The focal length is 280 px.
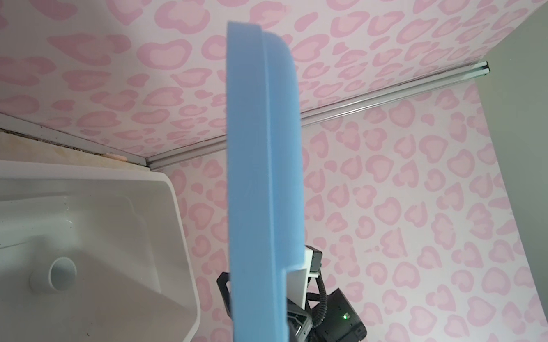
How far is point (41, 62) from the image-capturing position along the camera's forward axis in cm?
32.8

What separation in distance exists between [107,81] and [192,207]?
0.457 metres

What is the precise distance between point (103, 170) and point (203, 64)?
8.65 inches

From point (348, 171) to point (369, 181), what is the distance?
0.211ft

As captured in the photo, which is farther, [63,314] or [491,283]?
[491,283]

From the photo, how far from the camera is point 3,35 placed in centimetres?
28.0

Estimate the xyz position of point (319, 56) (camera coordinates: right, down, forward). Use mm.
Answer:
(84, -197, 516)

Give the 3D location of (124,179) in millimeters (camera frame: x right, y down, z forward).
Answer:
(-182, 10, 330)

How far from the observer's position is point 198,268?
78.2 centimetres

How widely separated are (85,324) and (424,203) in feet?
2.628

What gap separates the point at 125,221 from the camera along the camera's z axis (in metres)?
0.445

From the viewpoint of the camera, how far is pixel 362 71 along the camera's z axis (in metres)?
0.630

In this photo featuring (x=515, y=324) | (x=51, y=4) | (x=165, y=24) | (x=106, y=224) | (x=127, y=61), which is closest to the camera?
(x=51, y=4)

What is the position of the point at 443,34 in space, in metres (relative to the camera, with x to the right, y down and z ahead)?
(0.341, -0.257, 0.572)

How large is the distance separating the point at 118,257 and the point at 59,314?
0.099 metres

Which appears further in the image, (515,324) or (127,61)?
(515,324)

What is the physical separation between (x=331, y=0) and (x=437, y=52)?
0.390 meters

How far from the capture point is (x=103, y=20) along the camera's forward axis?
0.301 metres

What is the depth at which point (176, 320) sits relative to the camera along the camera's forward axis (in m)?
0.424

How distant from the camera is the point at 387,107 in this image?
786 millimetres

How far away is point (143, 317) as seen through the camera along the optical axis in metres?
0.434

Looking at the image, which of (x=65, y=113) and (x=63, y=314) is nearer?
(x=63, y=314)

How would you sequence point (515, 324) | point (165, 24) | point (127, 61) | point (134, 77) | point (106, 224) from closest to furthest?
point (165, 24), point (127, 61), point (134, 77), point (106, 224), point (515, 324)
